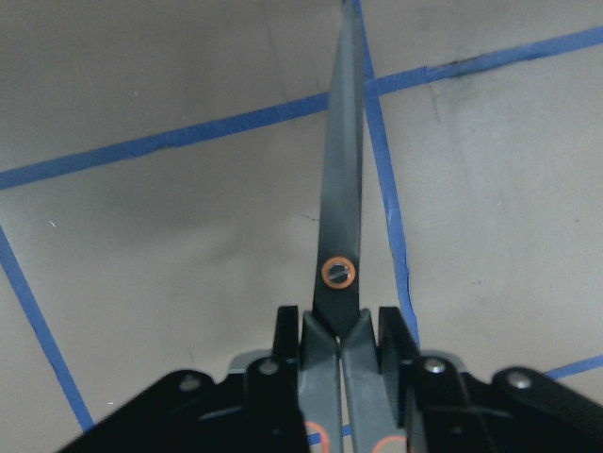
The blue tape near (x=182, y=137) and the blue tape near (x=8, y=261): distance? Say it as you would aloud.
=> one hundred thirty-three millimetres
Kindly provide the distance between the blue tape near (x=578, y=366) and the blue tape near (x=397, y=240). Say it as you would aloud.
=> one hundred eighty-six millimetres
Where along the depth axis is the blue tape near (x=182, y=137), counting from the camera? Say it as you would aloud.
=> two hundred sixty-one millimetres
